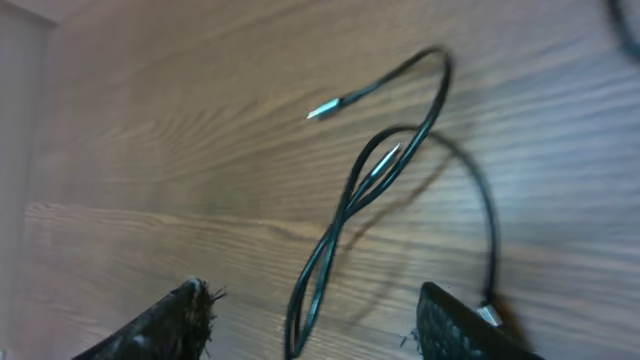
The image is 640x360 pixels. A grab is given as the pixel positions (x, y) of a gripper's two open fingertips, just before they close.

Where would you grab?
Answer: [[338, 152], [407, 207]]

